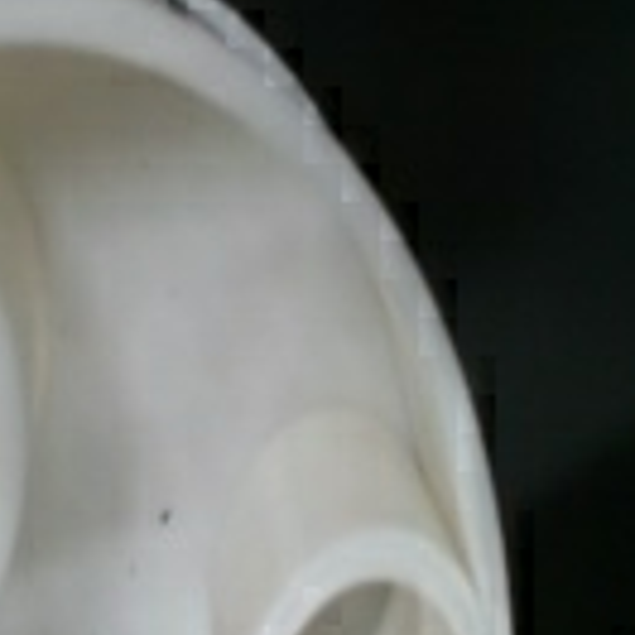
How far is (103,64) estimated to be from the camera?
0.087 m

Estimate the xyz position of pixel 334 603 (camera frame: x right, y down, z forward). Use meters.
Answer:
(0.002, 0.024, 0.112)

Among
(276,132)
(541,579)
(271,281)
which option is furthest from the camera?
(541,579)

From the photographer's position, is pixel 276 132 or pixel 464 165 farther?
pixel 464 165

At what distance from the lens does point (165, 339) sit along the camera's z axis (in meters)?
0.096

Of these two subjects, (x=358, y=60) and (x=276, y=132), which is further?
(x=358, y=60)

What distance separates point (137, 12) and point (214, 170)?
0.023m

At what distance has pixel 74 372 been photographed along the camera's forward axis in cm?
9.5

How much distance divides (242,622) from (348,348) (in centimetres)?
2.4

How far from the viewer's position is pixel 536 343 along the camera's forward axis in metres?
0.114

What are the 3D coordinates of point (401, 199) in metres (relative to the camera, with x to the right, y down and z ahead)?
(0.012, -0.009, 0.106)

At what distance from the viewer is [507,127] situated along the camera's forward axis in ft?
0.351

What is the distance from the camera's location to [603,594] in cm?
12.5

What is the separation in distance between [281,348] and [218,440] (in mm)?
11

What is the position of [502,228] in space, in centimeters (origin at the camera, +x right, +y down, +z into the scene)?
(2.7, -0.7, 11.0)

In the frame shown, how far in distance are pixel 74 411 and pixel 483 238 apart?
0.058 m

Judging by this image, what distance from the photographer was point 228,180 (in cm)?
9.4

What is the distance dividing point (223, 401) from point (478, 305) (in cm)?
3.8

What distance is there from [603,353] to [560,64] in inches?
1.05

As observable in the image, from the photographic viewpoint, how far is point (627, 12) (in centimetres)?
10.8

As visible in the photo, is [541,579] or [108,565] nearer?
[108,565]

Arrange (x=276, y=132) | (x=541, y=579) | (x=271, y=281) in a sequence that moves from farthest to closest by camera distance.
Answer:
1. (x=541, y=579)
2. (x=271, y=281)
3. (x=276, y=132)

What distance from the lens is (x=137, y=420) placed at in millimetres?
98
